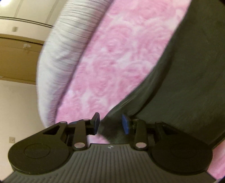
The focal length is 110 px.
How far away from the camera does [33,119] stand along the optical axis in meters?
1.271

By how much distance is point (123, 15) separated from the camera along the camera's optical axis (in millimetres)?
192

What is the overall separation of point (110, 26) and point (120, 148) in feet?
0.822

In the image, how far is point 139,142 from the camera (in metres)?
0.064

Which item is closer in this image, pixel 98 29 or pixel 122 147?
pixel 122 147

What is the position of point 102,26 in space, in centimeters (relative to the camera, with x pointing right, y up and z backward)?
(-2.5, 17.8, -24.9)

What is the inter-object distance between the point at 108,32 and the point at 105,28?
0.028 m

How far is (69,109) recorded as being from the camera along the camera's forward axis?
0.333 meters

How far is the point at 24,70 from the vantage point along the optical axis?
126.4 centimetres

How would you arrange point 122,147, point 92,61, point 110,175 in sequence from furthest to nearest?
point 92,61, point 122,147, point 110,175

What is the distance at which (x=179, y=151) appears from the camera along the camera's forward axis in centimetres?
4.7

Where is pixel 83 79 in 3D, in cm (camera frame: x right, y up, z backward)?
(-8.0, 3.4, -28.5)

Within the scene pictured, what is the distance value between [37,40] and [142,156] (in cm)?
177.6

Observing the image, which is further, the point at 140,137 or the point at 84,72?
the point at 84,72

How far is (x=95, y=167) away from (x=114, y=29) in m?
0.243

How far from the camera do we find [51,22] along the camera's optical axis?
3.717 feet

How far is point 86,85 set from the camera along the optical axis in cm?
26.5

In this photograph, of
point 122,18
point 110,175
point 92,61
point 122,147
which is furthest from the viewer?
point 92,61

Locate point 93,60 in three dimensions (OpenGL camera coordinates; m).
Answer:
(-0.045, 0.077, -0.254)

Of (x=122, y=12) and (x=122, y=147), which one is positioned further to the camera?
(x=122, y=12)

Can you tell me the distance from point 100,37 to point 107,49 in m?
0.060

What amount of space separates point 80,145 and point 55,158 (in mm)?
20

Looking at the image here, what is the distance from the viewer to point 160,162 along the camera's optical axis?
0.043 meters
